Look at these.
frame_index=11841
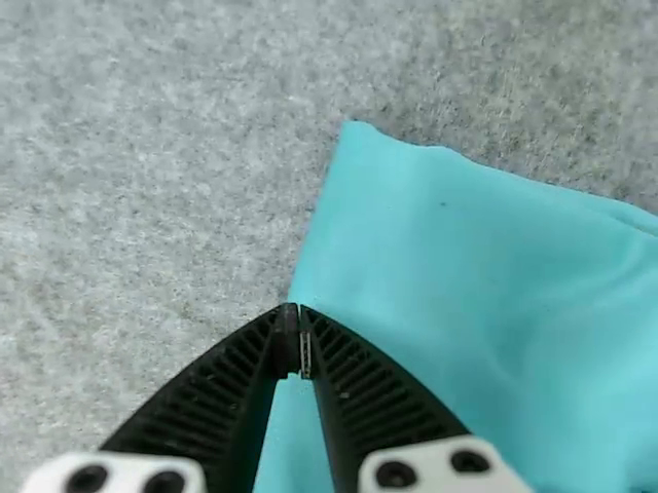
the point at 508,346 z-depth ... 15 centimeters
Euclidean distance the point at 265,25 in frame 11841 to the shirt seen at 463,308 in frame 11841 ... 11 centimeters
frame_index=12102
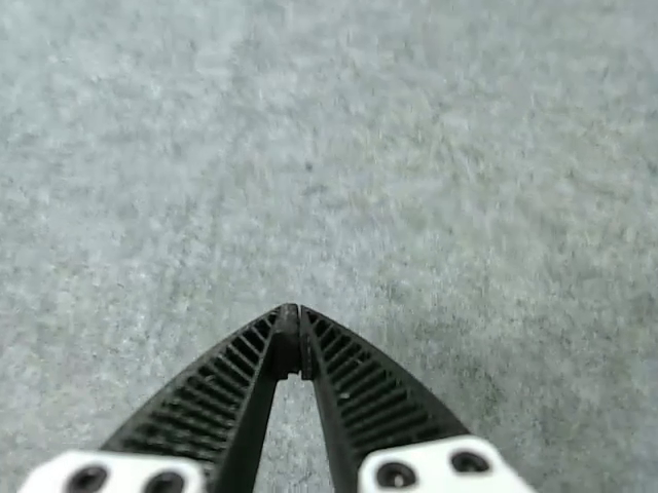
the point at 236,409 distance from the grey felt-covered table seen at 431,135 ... 17 centimeters
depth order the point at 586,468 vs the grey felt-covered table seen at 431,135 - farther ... The grey felt-covered table seen at 431,135
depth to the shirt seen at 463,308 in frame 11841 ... 15 centimeters
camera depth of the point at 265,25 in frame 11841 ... 14 centimeters
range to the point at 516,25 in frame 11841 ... 15 centimeters
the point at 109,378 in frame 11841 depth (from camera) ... 17 centimeters
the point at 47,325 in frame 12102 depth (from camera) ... 20 centimeters
